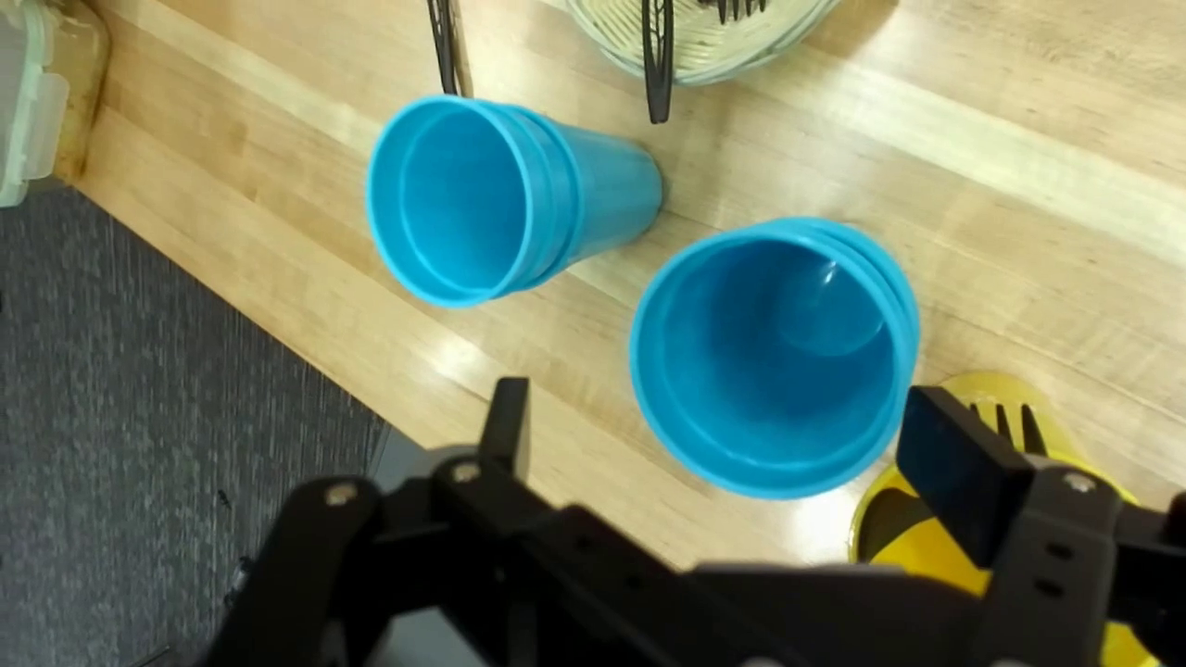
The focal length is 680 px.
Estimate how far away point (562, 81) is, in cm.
38.1
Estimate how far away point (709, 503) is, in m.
0.394
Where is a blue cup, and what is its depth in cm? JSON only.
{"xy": [775, 332], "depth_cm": 32.2}
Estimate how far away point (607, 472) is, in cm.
42.3
